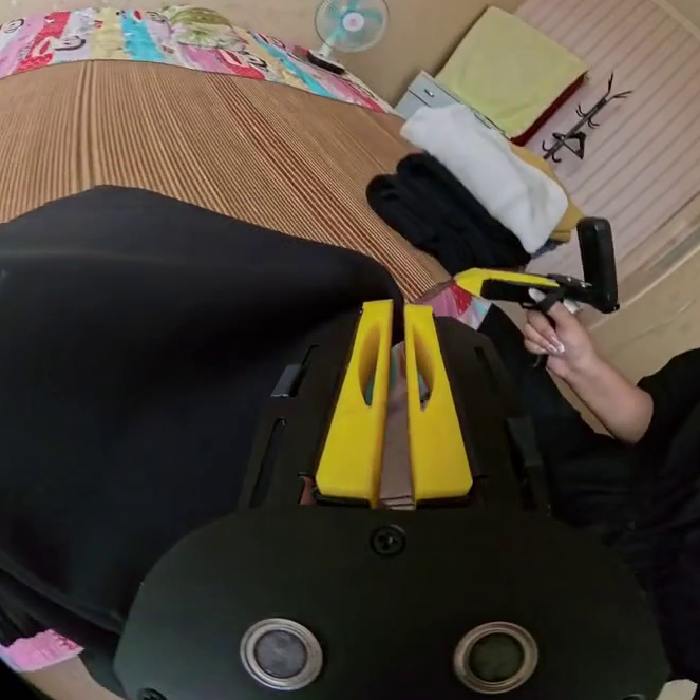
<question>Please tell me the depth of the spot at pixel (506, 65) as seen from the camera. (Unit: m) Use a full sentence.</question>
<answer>The range from the camera to the spot at pixel (506, 65) is 1.363 meters.</answer>
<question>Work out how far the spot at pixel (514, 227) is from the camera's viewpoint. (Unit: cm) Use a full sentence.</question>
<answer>The depth of the spot at pixel (514, 227) is 48.5 centimeters.</answer>
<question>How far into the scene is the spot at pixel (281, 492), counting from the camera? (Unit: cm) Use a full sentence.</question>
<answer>The spot at pixel (281, 492) sits 6.7 centimeters from the camera.</answer>
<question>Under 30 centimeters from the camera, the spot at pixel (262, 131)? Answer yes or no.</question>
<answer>No</answer>
